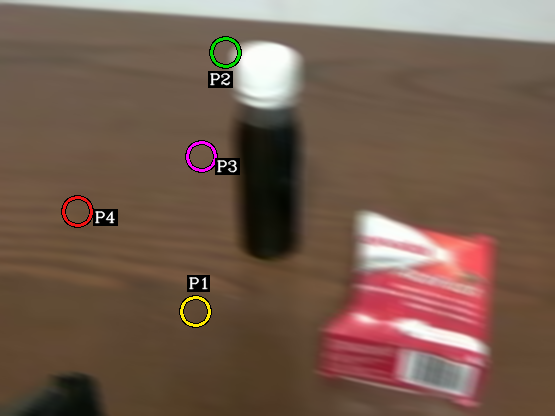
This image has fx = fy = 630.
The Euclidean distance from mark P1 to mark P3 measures 13.6 cm.
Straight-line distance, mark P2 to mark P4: 22.3 cm.
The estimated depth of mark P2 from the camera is 54.7 cm.
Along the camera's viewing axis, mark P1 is 32.2 cm out.
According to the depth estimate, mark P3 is 42.8 cm from the camera.
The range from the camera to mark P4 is 38.5 cm.
